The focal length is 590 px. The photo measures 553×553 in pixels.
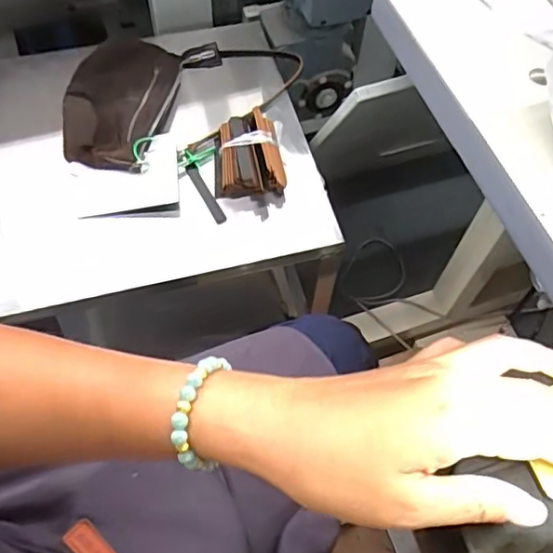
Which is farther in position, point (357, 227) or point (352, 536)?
point (357, 227)

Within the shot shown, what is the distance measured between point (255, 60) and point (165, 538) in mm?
742

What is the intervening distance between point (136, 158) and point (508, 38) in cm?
47.9

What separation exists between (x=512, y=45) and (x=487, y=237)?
344 mm

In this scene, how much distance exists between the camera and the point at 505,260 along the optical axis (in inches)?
35.43

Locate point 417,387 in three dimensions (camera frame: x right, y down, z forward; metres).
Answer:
(0.062, 0.049, 0.259)

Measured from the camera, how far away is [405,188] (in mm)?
1410

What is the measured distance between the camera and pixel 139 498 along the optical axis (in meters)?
0.424

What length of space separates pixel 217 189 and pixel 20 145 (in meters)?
0.292

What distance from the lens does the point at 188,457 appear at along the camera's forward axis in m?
0.267

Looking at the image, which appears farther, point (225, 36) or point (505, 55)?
point (225, 36)

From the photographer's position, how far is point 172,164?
823 millimetres

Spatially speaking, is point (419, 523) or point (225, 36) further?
point (225, 36)

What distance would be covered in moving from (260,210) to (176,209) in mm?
113

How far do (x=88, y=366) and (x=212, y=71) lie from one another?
741 millimetres

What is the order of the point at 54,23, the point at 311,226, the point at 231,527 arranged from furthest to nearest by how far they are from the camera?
the point at 54,23 > the point at 311,226 > the point at 231,527

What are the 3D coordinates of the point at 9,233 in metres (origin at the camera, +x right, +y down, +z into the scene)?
(-0.388, -0.063, 0.851)

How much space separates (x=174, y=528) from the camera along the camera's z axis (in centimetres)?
42.7

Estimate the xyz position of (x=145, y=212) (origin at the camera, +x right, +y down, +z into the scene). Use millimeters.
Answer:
(-176, -86, 789)

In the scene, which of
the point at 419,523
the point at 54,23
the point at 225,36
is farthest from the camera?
the point at 54,23

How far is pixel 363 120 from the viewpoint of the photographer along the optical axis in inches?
36.06

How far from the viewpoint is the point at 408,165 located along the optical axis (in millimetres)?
1423

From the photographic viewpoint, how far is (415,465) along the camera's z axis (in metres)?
0.242
